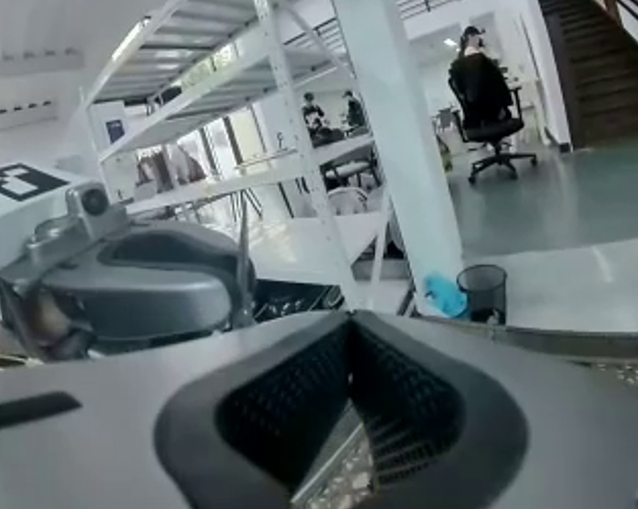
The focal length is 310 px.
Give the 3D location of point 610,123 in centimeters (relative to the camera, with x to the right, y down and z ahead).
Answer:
(275.1, -106.1, 195.9)

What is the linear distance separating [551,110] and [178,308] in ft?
10.84

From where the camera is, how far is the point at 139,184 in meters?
5.34

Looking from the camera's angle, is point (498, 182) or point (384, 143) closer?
point (384, 143)

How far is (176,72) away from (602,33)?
4882mm

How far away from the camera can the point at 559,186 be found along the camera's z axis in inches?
67.02

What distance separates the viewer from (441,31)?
491.1cm

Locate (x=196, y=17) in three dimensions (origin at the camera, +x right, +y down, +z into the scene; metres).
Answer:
(-0.655, -1.118, 1.190)

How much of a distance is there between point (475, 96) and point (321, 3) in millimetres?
4956

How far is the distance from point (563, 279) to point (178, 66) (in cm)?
264.1

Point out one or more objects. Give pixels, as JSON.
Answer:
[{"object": "slit", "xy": [327, 491]}]

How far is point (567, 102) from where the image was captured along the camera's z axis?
78.06 inches

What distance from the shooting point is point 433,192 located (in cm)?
127.8

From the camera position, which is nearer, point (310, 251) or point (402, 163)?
point (402, 163)

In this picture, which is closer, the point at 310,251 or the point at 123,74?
the point at 310,251

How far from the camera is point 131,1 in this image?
6.241 ft

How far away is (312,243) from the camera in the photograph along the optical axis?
1.50 meters

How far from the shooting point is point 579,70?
2309 millimetres
